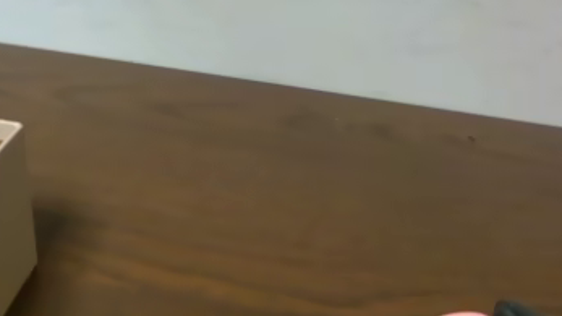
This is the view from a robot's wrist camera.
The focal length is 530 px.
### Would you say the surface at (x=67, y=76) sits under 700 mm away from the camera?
Yes.

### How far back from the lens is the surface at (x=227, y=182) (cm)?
The surface at (x=227, y=182) sits about 43.0 cm away.

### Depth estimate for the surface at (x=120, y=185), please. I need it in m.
Roughly 0.403 m.

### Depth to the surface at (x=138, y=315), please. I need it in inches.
It's 11.9 in away.

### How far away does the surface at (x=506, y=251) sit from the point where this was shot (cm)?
Depth: 40.9 cm.

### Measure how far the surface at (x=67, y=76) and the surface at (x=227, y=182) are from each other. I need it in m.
My estimate is 0.246 m.

